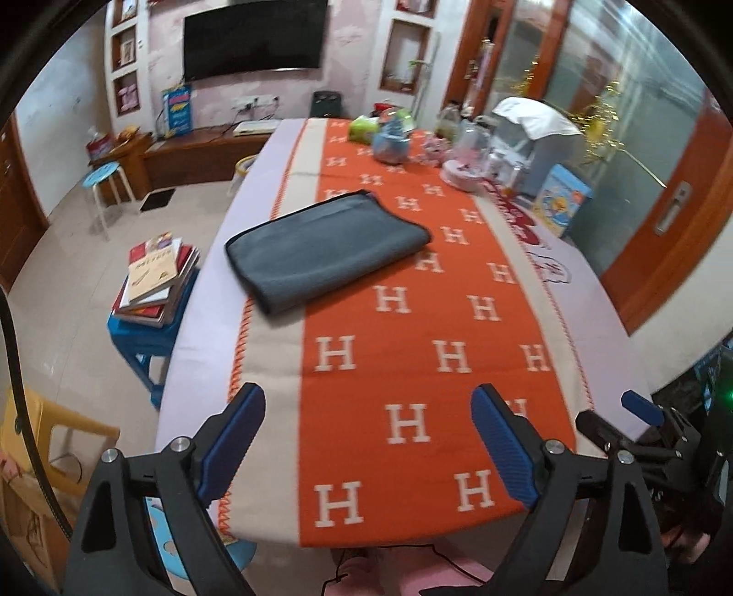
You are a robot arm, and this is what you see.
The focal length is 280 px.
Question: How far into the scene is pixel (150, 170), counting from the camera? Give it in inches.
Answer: 62.8

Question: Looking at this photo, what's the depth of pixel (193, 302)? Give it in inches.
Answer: 13.6

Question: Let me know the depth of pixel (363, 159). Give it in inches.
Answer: 26.4

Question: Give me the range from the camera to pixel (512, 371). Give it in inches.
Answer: 13.9

